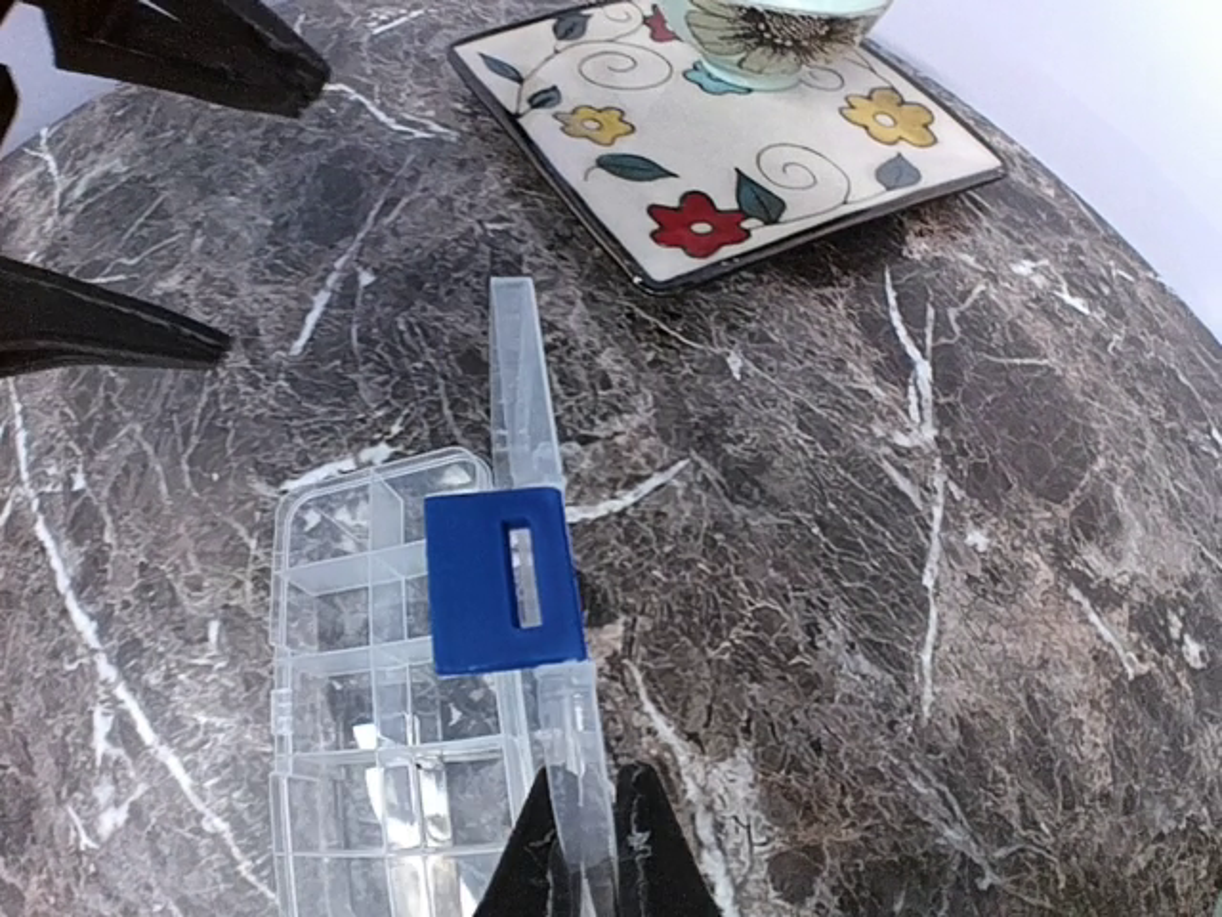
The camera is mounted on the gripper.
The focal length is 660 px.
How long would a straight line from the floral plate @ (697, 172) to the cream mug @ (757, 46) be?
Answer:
I'd say 6.5 centimeters.
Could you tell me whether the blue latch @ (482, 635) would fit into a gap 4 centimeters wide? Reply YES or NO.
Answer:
YES
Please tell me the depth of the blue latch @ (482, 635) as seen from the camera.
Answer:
8.0 centimeters from the camera.
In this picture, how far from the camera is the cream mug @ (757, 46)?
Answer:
23.3 centimeters, roughly.
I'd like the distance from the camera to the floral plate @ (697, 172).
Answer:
Roughly 24.8 centimeters from the viewpoint.
